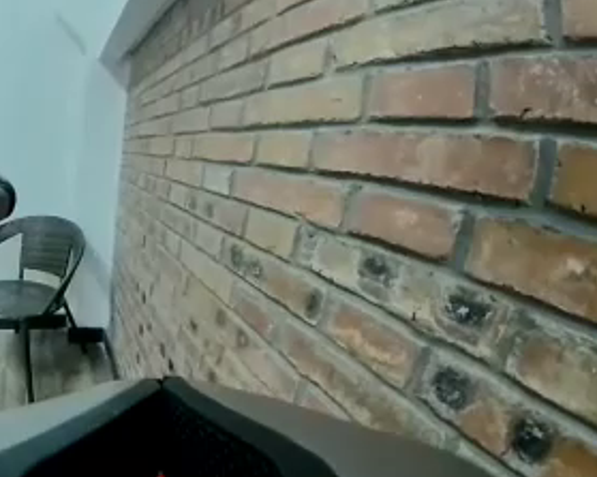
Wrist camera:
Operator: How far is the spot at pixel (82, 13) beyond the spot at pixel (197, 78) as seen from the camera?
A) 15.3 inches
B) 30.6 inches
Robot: A)
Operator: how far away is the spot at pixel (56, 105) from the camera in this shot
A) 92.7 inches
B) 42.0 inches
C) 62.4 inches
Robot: B)
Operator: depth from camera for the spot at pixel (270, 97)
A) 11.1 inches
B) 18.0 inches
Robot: B)
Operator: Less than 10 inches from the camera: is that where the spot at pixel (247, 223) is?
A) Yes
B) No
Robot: B)
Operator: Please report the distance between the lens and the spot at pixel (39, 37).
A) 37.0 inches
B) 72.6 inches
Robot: A)
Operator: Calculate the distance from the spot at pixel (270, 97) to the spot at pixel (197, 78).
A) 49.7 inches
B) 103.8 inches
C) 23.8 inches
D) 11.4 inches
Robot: D)
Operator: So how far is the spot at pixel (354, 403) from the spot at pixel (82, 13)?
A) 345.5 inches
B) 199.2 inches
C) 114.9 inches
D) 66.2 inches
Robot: D)
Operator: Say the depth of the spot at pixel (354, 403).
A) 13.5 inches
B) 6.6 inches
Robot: A)
